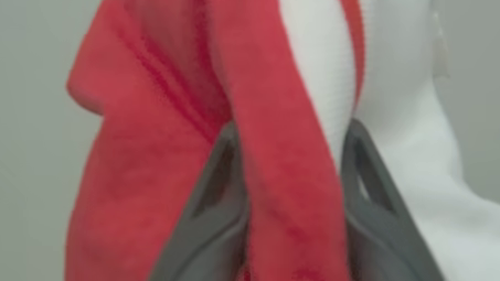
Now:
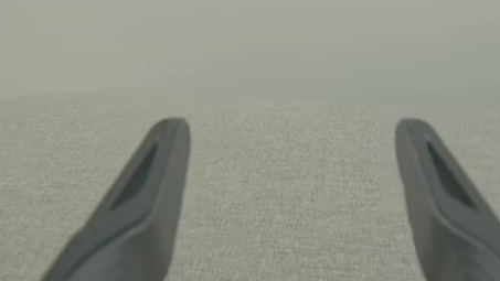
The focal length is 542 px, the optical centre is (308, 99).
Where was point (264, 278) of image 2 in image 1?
out of view
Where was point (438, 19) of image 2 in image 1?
out of view
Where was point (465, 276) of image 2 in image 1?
on the gripper
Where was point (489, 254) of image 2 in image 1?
on the gripper
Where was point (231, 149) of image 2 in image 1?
out of view
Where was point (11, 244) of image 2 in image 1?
out of view
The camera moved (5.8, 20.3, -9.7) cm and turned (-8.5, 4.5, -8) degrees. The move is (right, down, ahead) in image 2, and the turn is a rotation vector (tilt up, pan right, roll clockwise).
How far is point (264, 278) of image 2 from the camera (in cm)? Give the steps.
Same point in image 1: out of view, so can't triangulate
Depth by eye ~ 25.7 cm
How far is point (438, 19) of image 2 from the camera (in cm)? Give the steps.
Same point in image 1: out of view, so can't triangulate
Depth by eye ~ 67.7 cm
